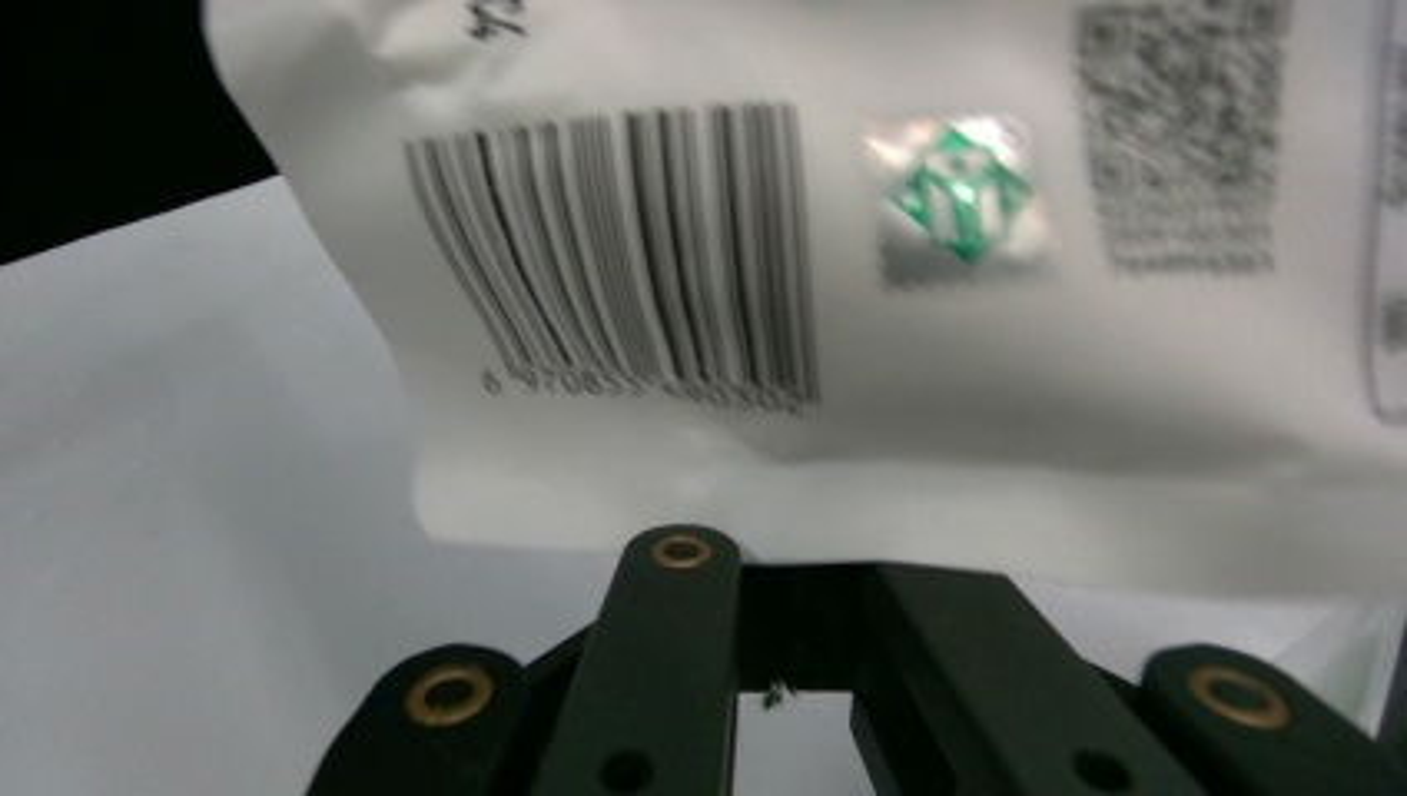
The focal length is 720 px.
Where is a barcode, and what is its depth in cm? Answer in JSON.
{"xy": [618, 223], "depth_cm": 7.0}
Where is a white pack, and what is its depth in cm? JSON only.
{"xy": [910, 280], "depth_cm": 6.3}
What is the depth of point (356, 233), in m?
0.08
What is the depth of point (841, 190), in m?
0.06
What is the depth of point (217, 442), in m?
0.21
